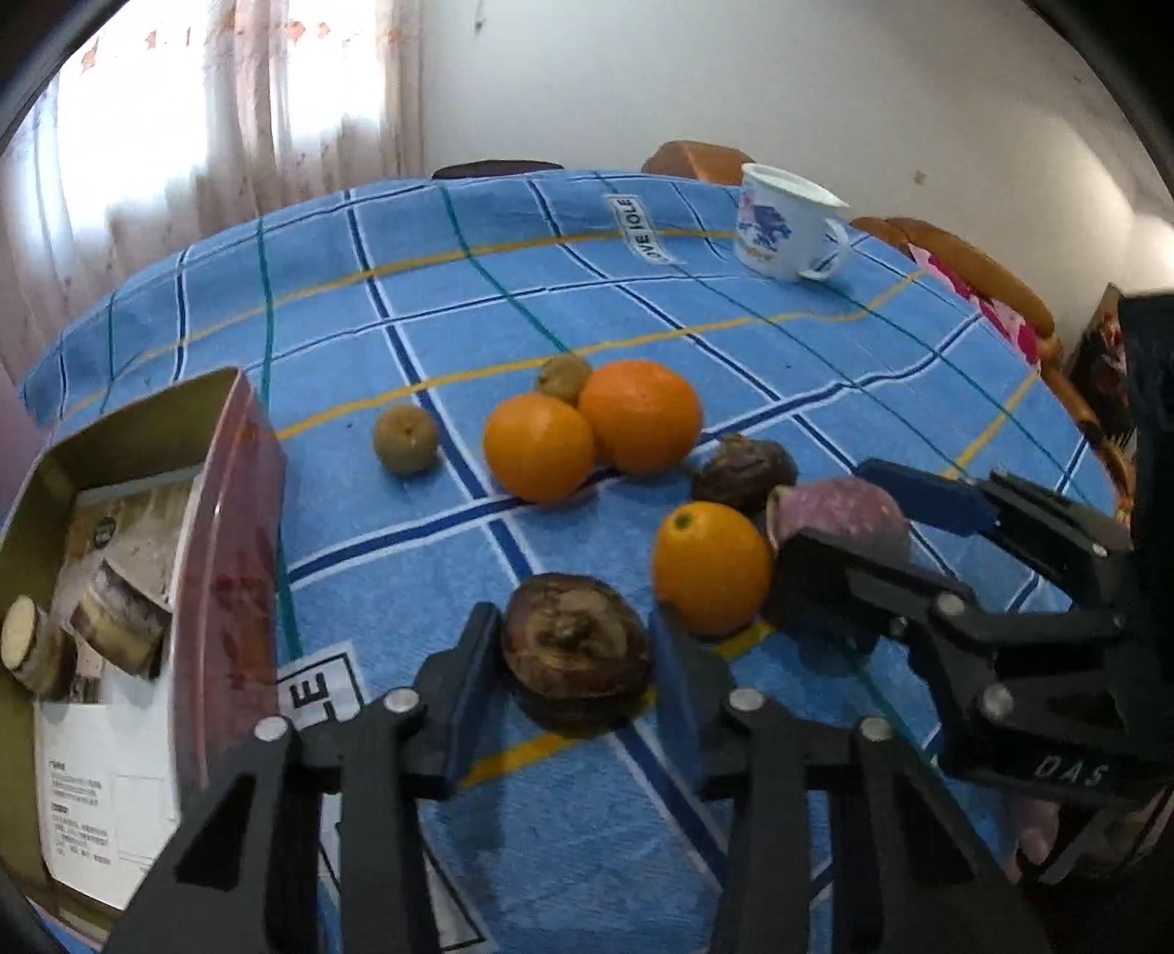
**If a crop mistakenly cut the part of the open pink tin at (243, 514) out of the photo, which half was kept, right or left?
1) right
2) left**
1

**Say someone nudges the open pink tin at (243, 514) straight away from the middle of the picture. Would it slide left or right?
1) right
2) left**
2

